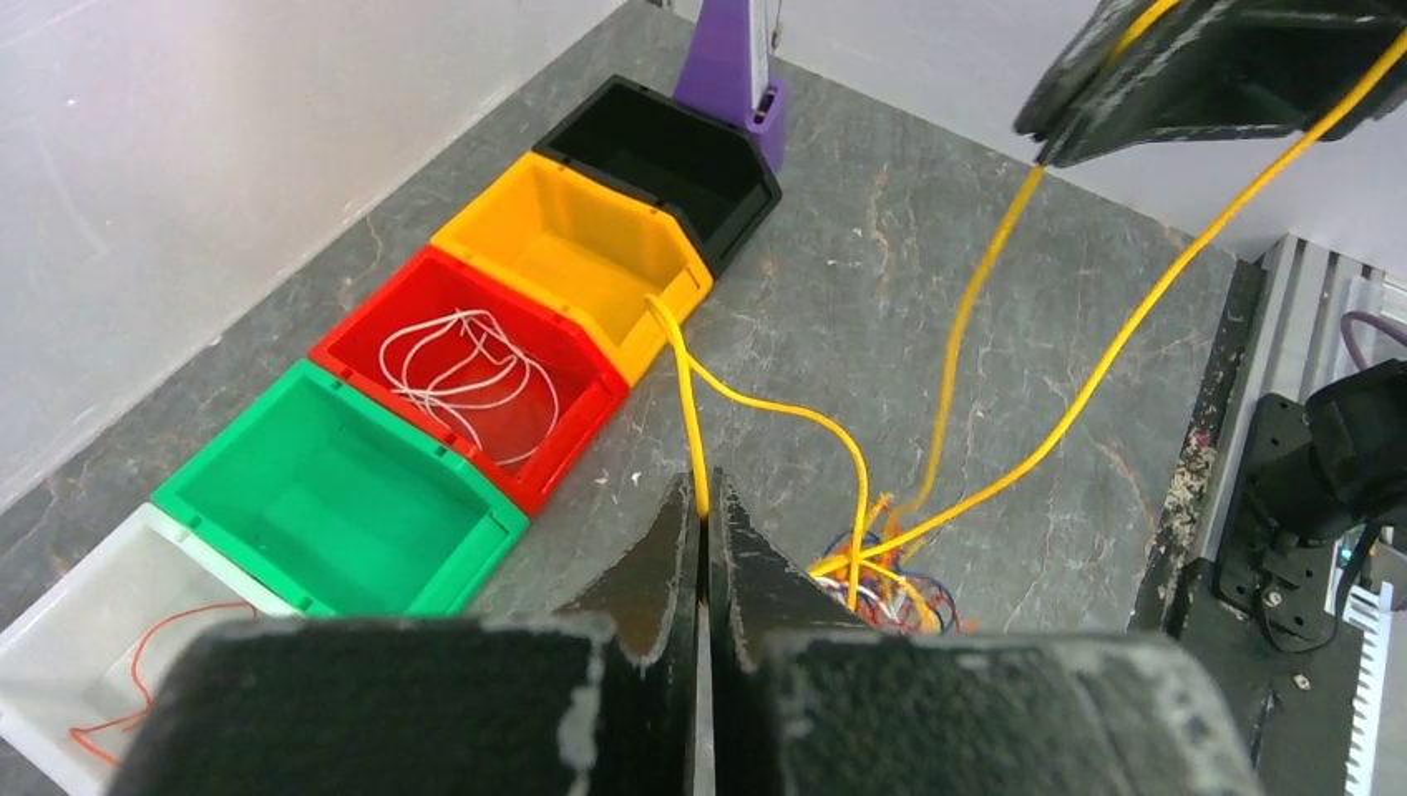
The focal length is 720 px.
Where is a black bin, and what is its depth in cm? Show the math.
Pixel: (652, 148)
Edges: (584, 102), (759, 225)
Apparent span = sqrt((759 - 584)**2 + (225 - 102)**2) = 214 px
Actual span ~ 18.7 cm
Depth = focal length * actual span / apparent span = 720 * 18.7 / 214 = 62.9 cm
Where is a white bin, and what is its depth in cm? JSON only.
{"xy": [153, 572], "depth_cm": 42.9}
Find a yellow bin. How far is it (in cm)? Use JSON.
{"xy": [588, 249], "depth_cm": 63.0}
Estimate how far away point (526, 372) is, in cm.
56.0
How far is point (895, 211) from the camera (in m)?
0.682
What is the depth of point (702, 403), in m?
0.565
